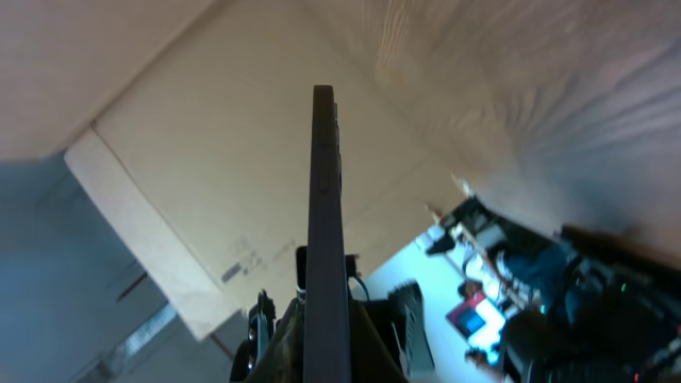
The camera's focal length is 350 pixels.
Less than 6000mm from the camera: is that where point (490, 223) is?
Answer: Yes
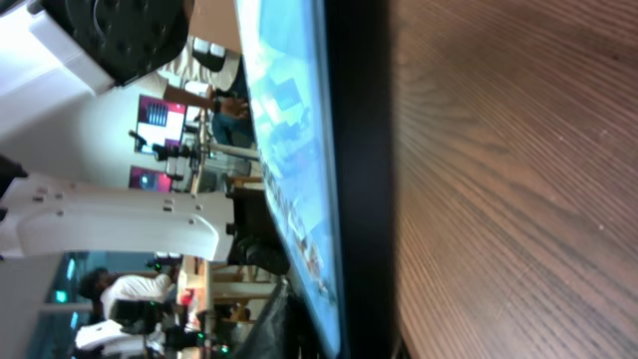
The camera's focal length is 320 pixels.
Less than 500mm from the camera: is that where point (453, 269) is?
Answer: Yes
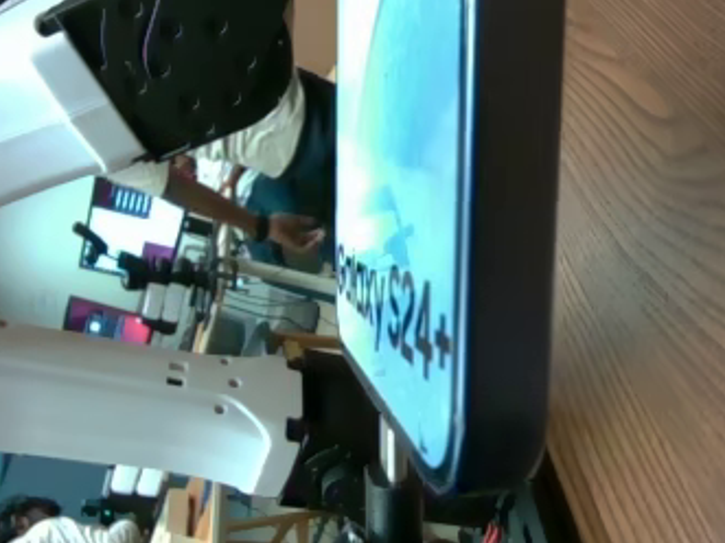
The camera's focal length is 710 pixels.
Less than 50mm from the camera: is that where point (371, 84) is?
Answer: No
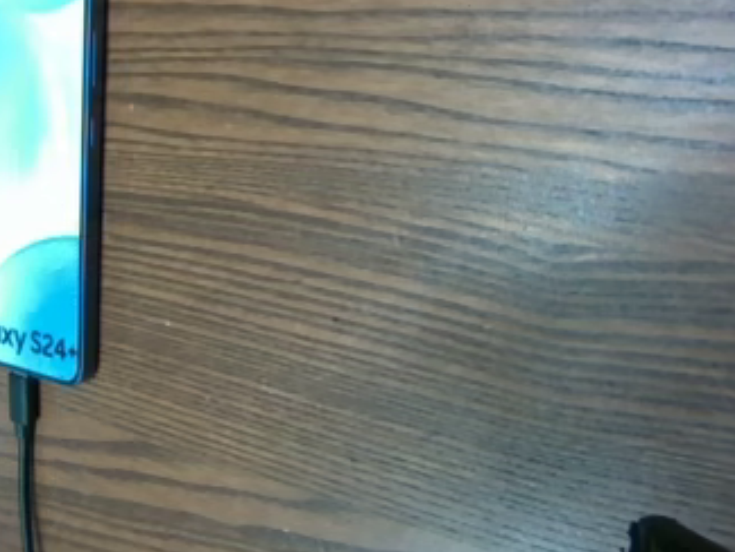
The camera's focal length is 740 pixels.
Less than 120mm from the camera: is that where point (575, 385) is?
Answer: No
